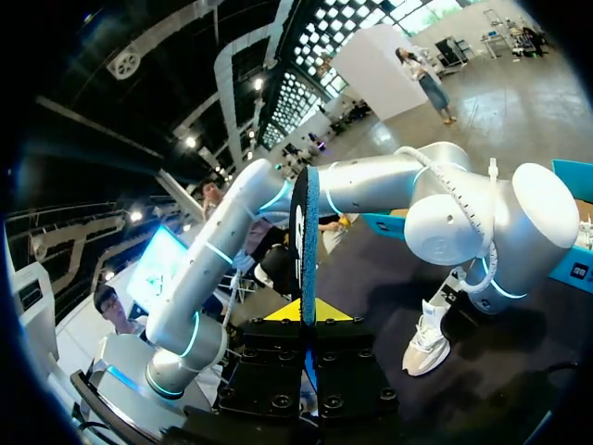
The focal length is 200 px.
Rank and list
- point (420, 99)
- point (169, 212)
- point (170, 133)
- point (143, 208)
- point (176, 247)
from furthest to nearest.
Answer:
point (169, 212) > point (143, 208) > point (170, 133) > point (420, 99) > point (176, 247)

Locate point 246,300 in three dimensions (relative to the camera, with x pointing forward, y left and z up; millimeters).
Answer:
(3687, 1313, -1505)

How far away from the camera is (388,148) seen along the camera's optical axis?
366.5cm

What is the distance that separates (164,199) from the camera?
5.72 m

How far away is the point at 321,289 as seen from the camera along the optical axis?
918 mm

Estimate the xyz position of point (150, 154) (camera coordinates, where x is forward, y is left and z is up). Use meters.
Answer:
(4.230, 4.935, 2.286)

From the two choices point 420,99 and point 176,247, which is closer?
point 176,247

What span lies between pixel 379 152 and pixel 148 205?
7.45 metres

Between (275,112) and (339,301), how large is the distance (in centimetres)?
804.5

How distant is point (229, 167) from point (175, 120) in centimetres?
322.7

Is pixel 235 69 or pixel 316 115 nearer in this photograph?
pixel 235 69

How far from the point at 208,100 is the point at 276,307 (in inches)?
235.96

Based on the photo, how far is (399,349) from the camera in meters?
0.43

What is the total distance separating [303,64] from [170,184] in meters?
6.35

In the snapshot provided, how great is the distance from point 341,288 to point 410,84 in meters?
5.62

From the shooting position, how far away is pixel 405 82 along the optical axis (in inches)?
145.13

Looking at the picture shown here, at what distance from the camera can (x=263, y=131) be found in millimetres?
7145

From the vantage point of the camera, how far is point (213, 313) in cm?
261.4

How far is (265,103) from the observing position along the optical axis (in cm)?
670.2

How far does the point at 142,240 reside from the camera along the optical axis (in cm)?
470.6

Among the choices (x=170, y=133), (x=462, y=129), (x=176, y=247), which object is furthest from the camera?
(x=170, y=133)

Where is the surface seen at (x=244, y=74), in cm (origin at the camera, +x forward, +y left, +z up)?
(450.5, 207.0, 485.5)

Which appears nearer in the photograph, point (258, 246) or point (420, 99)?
point (258, 246)
